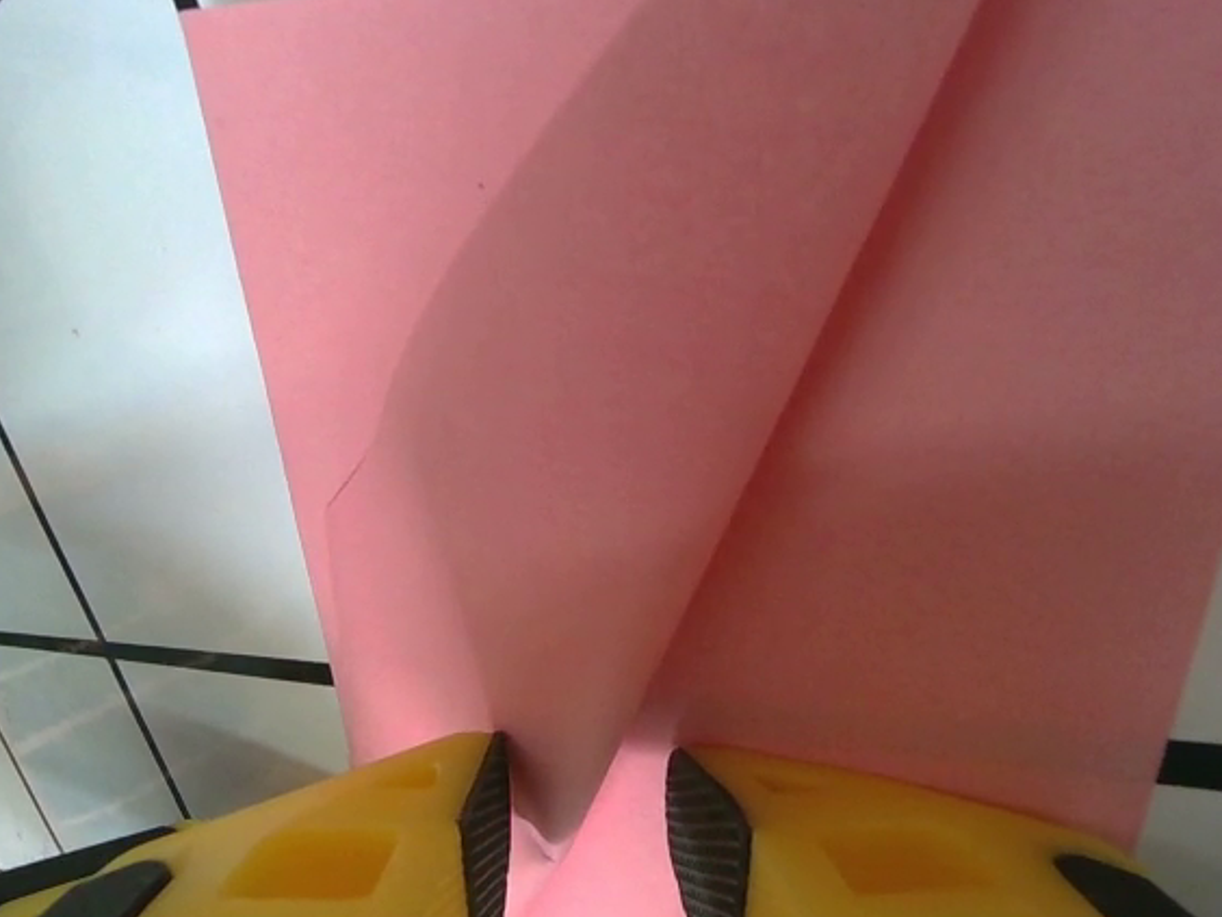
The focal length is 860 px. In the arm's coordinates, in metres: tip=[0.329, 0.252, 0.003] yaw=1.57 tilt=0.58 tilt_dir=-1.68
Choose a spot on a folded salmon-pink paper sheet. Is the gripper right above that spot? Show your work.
Folded salmon-pink paper sheet: pixel (765, 425)
Spot straight below the gripper: (609, 771)
Gap right in the image ≈ 0.016 m
Gap up in the image ≈ 0.044 m
Image right, in the arm's axes = (cos(yaw), sin(yaw)) = (cos(1.57), sin(1.57)) = (0.001, 1.000)
Image up, in the arm's axes = (-sin(yaw), cos(yaw)) = (-1.000, 0.001)
Move = gap right × image right + gap up × image up = 0.016 × (0.001, 1.000) + 0.044 × (-1.000, 0.001) = (-0.044, 0.016) m
New position = tip + move = (0.329, 0.252) + (-0.044, 0.016) = (0.285, 0.268) m
Length of the move = √((-0.044)² + 0.016²) = 0.047 m
Lined up (within 0.02 m)? 0.047 ≥ 0.02, so no
